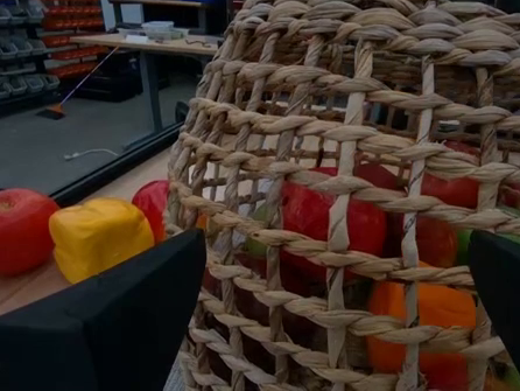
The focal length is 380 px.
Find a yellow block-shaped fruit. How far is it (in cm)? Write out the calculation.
Pixel: (102, 232)
Edge pixels: (55, 252), (142, 213)
Size in pixels = √((142 − 55)² + (252 − 213)²) = 95 px
Real size ≈ 7.9 cm
Distance from the camera = focal length × real size ÷ size in pixels = 380 × 7.9 ÷ 95 = 31.6 cm
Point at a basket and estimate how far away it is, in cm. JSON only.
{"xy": [379, 39], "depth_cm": 13.9}
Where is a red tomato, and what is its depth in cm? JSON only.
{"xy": [150, 197], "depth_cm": 37.3}
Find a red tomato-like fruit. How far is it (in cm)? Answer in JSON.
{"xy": [2, 237], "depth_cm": 31.2}
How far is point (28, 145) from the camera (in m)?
2.970
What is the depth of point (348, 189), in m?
0.123
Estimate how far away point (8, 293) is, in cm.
31.8
